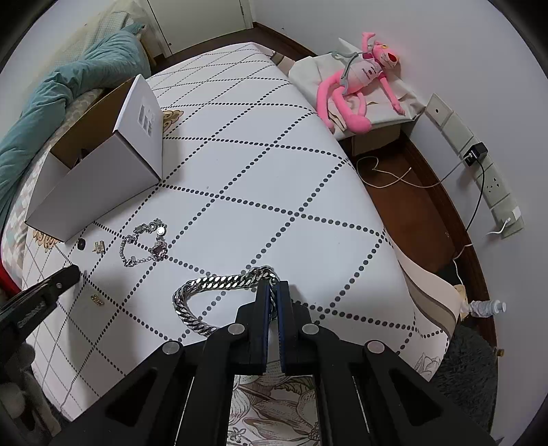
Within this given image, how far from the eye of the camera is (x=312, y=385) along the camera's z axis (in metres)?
0.11

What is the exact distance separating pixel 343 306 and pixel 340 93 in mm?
636

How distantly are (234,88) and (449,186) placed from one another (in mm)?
671

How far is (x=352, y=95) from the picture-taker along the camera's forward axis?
54.7 cm

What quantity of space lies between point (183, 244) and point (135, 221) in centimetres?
6.3

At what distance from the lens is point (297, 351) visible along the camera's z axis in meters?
0.07

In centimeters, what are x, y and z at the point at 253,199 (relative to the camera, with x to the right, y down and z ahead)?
(-1.4, -2.5, 15.5)

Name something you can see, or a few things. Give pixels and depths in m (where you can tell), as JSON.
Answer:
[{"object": "pink plush toy", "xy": [360, 86], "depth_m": 0.519}, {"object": "thick silver chain", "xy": [206, 285]}]

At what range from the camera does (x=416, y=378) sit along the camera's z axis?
42mm

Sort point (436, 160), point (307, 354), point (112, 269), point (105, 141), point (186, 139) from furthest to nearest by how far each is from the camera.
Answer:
point (436, 160)
point (186, 139)
point (112, 269)
point (105, 141)
point (307, 354)

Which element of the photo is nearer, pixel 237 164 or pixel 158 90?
pixel 237 164

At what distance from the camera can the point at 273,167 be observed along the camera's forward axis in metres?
0.16

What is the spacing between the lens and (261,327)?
0.08m

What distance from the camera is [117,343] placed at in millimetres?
127

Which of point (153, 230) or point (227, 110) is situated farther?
point (227, 110)

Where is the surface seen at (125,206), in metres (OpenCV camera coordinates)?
(-0.147, -0.026, 0.172)

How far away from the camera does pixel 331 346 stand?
2.46 inches

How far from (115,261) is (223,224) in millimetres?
111
